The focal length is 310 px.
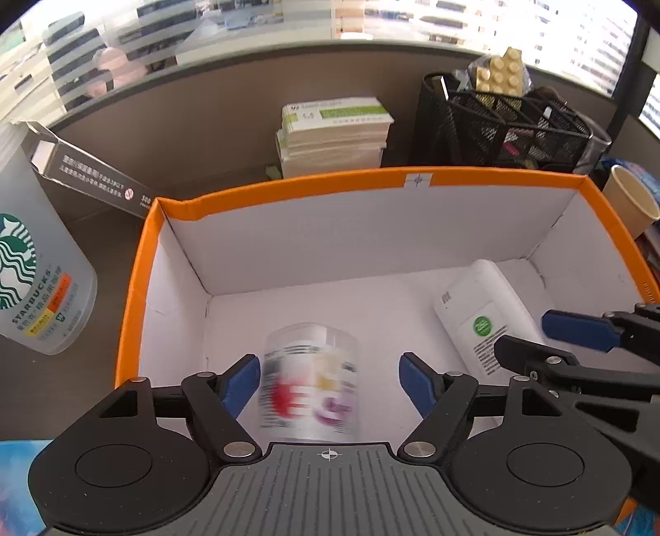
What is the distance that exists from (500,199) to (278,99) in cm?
21.4

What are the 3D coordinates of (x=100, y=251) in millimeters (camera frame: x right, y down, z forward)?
(-243, -35, 258)

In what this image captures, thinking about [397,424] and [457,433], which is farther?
[397,424]

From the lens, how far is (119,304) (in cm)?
22.7

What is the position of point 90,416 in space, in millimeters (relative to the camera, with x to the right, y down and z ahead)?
(-65, 36, 59)

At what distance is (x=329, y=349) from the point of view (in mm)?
159

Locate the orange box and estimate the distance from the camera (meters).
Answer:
[288,190], 0.148 meters

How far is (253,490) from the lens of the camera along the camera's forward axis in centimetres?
4.6

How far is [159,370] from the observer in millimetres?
126

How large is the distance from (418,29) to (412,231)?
216mm

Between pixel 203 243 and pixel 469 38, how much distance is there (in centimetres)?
32.4

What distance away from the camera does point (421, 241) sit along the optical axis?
199 millimetres

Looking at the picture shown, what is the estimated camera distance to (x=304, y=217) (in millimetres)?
166

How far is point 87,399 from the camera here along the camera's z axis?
0.181 meters

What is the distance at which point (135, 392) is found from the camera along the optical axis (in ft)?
0.256

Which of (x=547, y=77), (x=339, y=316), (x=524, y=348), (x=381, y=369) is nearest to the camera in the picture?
(x=524, y=348)

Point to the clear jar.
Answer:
[310, 381]

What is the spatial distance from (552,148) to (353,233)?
0.241 m
